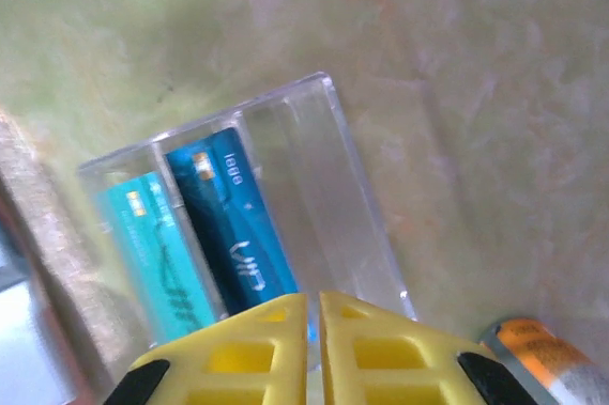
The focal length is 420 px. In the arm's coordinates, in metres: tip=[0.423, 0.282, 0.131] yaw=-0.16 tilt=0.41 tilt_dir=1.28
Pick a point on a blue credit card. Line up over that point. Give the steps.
Blue credit card: pixel (237, 236)
Where the gripper would land: (299, 218)
Gap right in the picture ≈ -0.025 m
Gap up in the picture ≈ 0.001 m
Picture right, in the arm's axes = (cos(yaw), sin(yaw)) = (cos(-0.16), sin(-0.16)) = (0.987, -0.159)
Picture up, in the arm's axes = (-sin(yaw), cos(yaw)) = (0.159, 0.987)
Move = gap right × picture right + gap up × picture up = -0.025 × (0.987, -0.159) + 0.001 × (0.159, 0.987) = (-0.025, 0.005) m
Target = tip + move = (0.423, 0.282) + (-0.025, 0.005) = (0.398, 0.287) m
Distance to move = √((-0.025)² + 0.005²) = 0.025 m
Lined up to begin with (within 0.02 m)? 0.025 ≥ 0.02, so no
